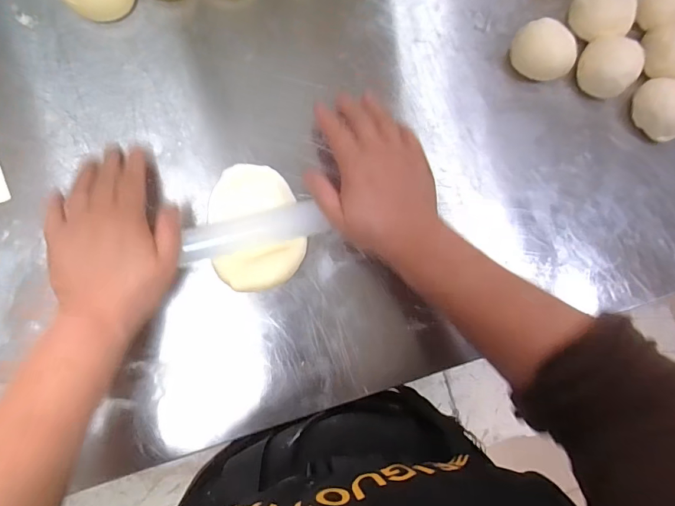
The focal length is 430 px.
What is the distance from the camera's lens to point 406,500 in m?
0.204

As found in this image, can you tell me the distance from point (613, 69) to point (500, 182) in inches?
6.25

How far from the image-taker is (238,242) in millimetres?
389

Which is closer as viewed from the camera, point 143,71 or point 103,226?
point 103,226

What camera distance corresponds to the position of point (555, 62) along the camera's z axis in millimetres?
436

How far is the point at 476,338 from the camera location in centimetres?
32.4

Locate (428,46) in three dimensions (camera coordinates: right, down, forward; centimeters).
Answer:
(9.3, -21.3, 44.5)

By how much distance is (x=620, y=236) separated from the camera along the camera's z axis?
45.1 cm

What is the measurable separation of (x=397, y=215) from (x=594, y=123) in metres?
0.278

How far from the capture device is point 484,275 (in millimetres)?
315

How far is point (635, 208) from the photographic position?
1.469 feet

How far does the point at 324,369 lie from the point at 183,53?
1.081ft

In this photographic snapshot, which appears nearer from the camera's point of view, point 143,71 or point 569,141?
point 143,71

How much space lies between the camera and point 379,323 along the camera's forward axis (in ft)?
1.332

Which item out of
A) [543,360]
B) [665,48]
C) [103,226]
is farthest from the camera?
[665,48]

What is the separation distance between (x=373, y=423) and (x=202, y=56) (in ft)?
1.224

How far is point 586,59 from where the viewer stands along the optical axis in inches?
17.81

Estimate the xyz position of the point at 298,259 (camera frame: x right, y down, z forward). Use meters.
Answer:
(-0.036, 0.006, 0.390)

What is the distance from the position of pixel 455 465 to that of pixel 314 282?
0.210 metres

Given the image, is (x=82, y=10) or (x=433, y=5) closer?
(x=82, y=10)

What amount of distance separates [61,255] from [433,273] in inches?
11.15

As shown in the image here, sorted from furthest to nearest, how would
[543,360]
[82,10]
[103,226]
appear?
1. [82,10]
2. [103,226]
3. [543,360]

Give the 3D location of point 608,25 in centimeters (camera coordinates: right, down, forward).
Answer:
(28.3, -23.8, 45.0)
